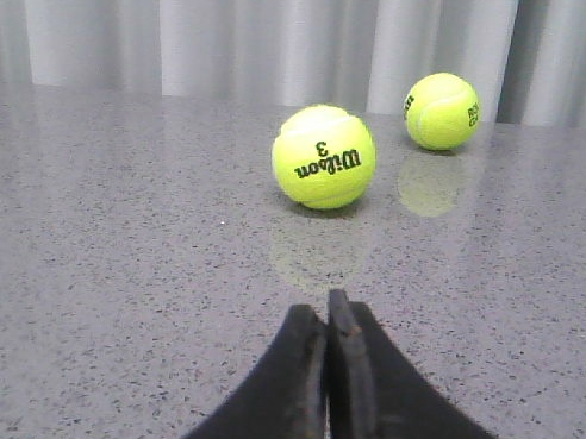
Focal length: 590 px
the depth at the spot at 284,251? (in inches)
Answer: 13.0
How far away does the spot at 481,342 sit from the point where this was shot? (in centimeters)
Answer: 26.0
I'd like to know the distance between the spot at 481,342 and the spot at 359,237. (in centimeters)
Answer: 11.1
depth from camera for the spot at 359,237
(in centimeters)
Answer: 35.1
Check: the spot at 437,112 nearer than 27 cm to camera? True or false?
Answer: False
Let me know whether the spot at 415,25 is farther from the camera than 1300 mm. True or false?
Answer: False
